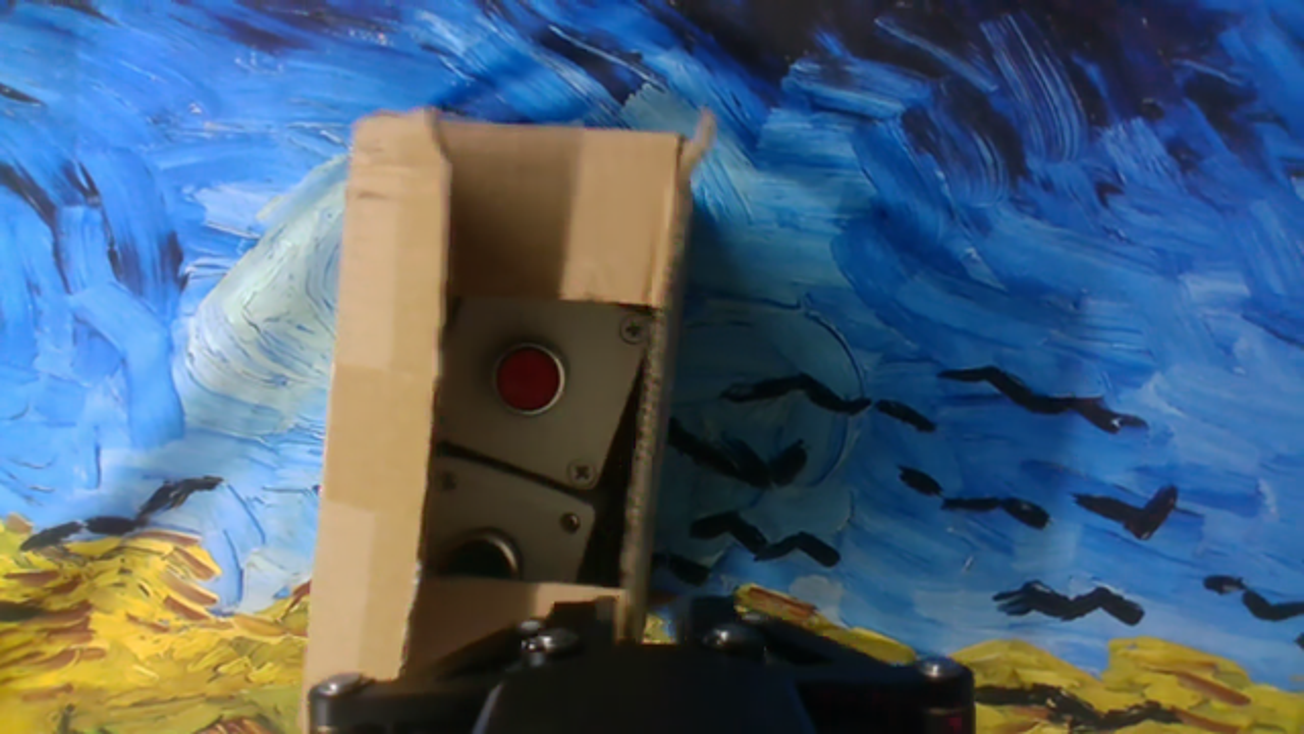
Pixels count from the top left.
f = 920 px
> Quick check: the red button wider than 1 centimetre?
Yes
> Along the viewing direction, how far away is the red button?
Approximately 34.3 centimetres
